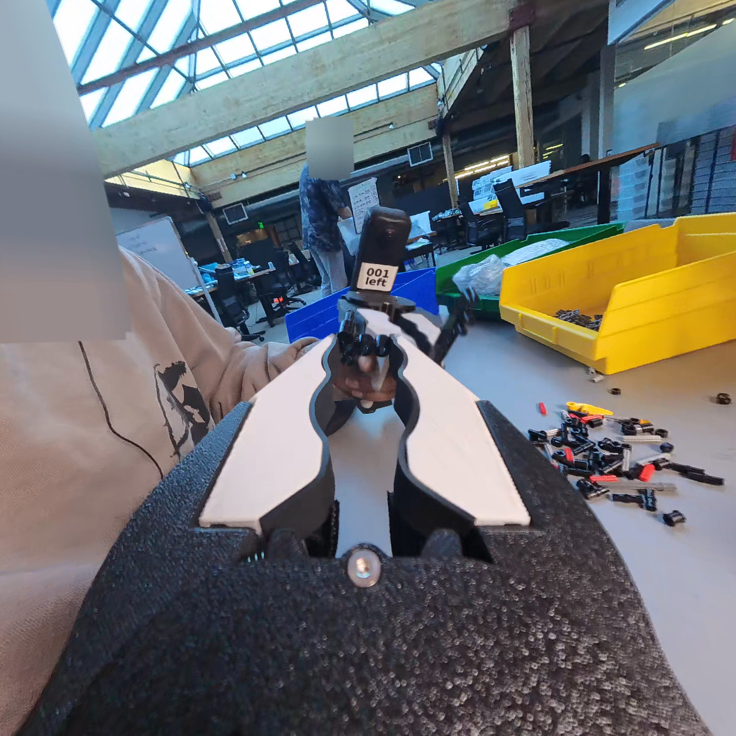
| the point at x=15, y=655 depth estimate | 15.1cm. |
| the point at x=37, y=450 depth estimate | 19.1cm. |
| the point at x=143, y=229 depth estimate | 278.6cm. |
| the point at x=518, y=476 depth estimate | 7.2cm. |
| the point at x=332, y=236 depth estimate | 222.6cm. |
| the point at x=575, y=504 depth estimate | 6.6cm. |
